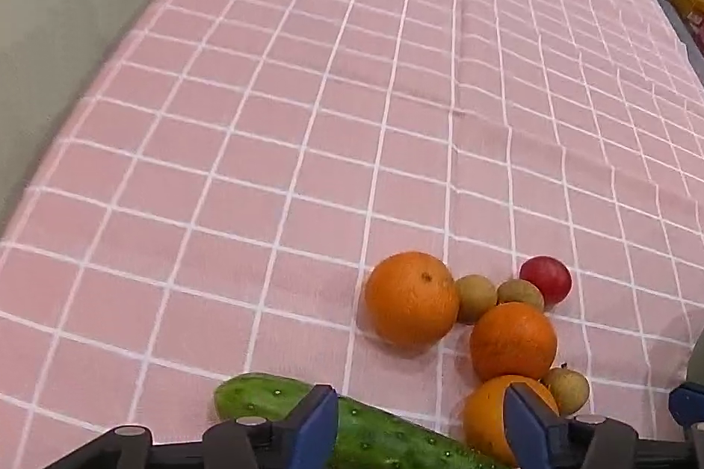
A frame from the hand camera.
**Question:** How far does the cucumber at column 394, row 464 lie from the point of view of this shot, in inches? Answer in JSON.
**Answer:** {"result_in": 8.0}

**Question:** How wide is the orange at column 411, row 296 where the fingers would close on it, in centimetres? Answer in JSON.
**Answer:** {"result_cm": 4.2}

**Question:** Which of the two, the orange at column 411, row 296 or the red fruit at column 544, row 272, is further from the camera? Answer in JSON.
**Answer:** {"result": "red fruit"}

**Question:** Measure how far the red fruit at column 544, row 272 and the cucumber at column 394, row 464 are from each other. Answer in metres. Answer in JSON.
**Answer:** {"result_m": 0.148}

